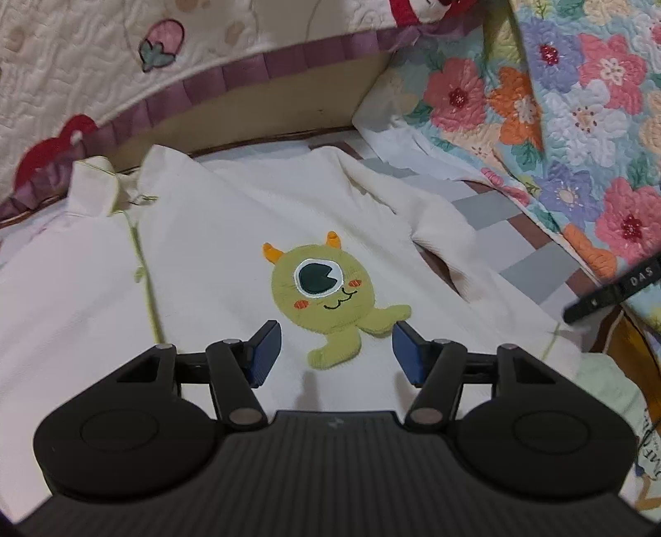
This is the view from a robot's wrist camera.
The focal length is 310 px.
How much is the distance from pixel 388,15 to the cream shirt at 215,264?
~17.7 inches.
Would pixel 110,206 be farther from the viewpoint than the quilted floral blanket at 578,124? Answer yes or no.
No.
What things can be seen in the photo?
A white top with a cartoon monster patch, a colorful floral quilt, a white quilted cover with a purple ruffled edge, a checked sheet, a black stick-like object with white lettering, and a black gripper.
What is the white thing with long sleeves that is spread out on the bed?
A white long-sleeved top
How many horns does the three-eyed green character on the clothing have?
It has two orange horns, but only one eye, not three.
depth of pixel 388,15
~13.8 inches.
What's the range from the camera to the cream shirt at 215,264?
~12.4 inches.
